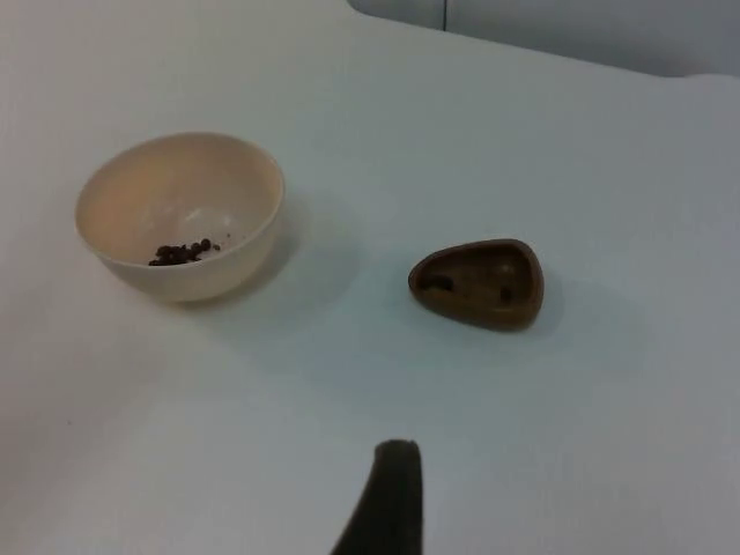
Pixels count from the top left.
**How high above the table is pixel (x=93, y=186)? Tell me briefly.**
It's 64 millimetres up.

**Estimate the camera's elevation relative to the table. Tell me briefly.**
The camera is at 389 millimetres.

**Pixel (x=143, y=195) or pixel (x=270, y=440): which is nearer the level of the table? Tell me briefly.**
Pixel (x=270, y=440) is lower.

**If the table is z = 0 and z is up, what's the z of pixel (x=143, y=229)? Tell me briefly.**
Its height is 18 millimetres.

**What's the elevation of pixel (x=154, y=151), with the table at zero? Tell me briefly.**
Its height is 61 millimetres.

